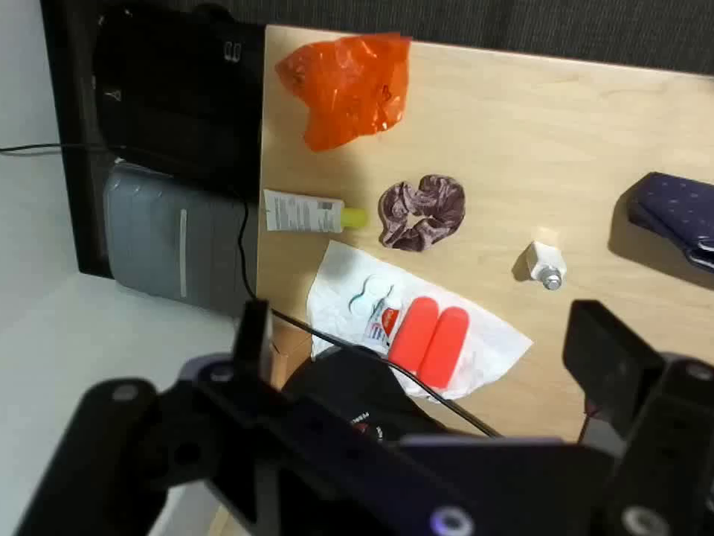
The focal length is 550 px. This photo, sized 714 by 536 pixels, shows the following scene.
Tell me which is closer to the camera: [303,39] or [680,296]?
[303,39]

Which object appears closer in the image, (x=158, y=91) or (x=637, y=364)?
(x=637, y=364)

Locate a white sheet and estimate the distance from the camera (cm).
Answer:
[490, 349], 70.3 cm

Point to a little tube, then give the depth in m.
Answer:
[381, 326], 0.708 m

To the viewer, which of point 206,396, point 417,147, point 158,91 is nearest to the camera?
point 206,396

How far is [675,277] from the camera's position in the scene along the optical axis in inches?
24.95

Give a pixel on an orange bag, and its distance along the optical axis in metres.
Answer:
[355, 89], 0.566 metres

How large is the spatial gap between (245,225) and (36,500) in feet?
3.985

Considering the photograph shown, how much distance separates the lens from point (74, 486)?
0.081 metres

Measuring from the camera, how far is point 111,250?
4.547 feet

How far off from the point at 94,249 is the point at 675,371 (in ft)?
5.400

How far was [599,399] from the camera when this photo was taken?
0.147 m

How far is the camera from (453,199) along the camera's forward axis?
608 millimetres

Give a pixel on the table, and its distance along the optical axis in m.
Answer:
(510, 127), 0.584 m

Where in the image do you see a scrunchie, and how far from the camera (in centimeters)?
(438, 204), 60.5 centimeters

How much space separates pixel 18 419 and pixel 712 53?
1.639m

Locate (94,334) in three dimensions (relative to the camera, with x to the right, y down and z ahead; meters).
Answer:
(-0.672, 0.171, 1.357)

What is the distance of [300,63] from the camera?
0.572 m

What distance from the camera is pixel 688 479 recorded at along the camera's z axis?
0.083 m

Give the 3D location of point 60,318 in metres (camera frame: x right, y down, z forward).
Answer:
(-0.776, 0.132, 1.380)

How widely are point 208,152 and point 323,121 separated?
686 millimetres

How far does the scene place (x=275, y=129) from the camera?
62.0 centimetres

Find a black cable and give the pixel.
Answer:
[332, 340]
